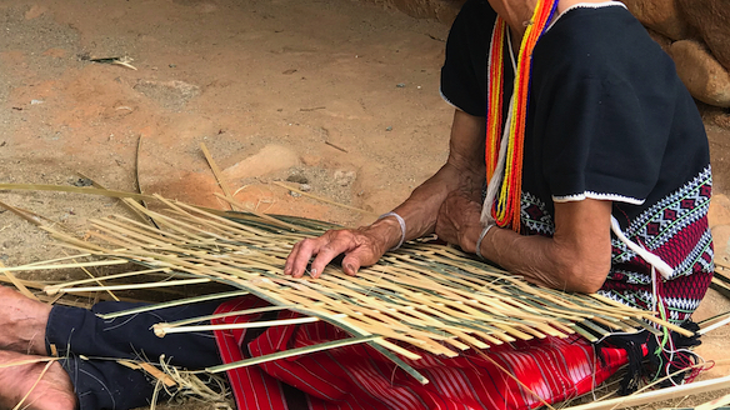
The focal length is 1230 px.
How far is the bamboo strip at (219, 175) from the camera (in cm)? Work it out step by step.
Opposite edges: (201, 142), (235, 208)
Physical size ≈ 20.0 cm
Apparent size = √((235 - 201)² + (208 - 142)²) = 74 px
Distance = focal length × physical size / apparent size = 1230 × 20.0 / 74 = 332.4 cm
